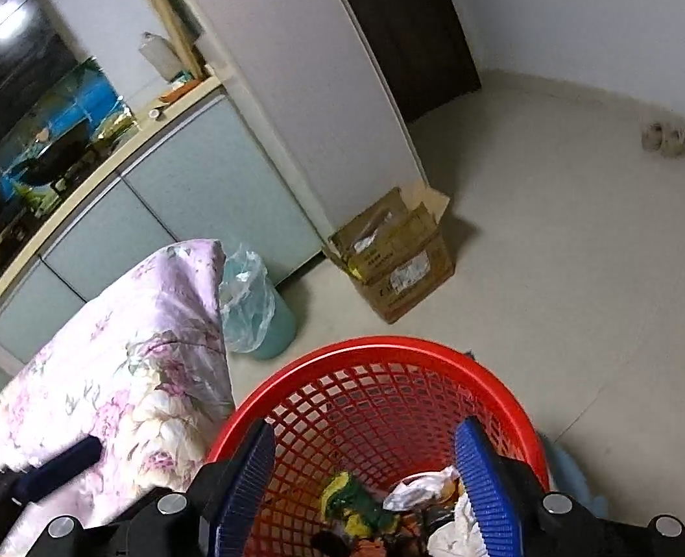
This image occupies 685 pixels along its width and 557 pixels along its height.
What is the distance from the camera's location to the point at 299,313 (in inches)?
52.97

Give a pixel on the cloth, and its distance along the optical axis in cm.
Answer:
[136,358], 32.7 cm

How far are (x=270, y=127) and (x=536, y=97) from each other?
151.7 cm

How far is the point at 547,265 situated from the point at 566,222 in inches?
7.70

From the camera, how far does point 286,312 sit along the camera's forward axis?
4.114 ft

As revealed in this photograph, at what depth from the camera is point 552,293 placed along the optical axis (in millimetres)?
955

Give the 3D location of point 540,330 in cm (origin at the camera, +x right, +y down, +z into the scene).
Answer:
(49.2, 12.0, 90.3)

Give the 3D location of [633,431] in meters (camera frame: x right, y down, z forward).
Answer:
(0.610, 0.301, 0.627)

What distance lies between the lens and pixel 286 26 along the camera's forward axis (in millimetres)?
783

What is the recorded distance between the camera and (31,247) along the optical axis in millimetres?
939

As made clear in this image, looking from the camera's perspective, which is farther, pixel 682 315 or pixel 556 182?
pixel 556 182

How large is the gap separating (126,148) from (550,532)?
1207 mm

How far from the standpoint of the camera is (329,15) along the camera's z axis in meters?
0.806

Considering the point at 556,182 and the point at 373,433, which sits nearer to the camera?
the point at 373,433

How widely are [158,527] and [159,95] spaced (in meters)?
1.703

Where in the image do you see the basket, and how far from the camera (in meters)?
[266,397], 0.249 meters

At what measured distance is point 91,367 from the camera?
14.41 inches

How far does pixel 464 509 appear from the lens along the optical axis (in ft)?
0.649

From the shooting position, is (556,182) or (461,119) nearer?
(556,182)
